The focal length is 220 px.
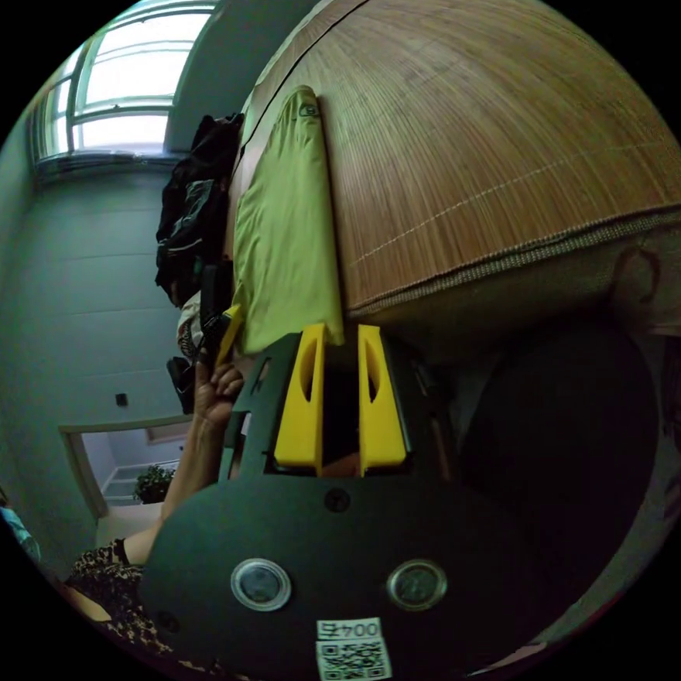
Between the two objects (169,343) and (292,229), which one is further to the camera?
(169,343)

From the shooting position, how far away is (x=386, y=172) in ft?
0.520

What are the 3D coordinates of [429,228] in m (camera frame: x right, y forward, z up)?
(0.063, 0.136, 0.080)

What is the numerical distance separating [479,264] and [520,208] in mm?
45

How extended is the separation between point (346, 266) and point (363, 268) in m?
0.024

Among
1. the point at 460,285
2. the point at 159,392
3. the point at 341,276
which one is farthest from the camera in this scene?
the point at 159,392

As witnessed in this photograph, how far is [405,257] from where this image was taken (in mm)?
154

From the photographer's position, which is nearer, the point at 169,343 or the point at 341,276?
the point at 341,276

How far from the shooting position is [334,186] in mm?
217

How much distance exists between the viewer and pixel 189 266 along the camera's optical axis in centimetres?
101.2

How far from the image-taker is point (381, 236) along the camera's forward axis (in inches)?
6.74

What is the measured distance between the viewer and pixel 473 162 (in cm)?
10.0

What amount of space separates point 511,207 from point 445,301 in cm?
7.9

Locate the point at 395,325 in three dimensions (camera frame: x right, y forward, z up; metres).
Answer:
(0.049, 0.189, 0.014)

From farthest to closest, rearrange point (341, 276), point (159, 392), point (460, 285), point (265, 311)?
point (159, 392) → point (265, 311) → point (341, 276) → point (460, 285)

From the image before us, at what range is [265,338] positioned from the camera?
1.168ft

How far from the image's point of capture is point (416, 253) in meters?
0.147

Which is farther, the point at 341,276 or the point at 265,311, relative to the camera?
the point at 265,311

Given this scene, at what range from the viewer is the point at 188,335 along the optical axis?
1021mm

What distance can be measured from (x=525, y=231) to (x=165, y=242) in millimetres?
1532

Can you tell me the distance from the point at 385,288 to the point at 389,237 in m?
0.043

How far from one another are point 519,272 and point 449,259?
4.7 cm

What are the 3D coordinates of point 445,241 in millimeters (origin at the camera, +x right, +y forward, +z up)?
(71, 128, 67)
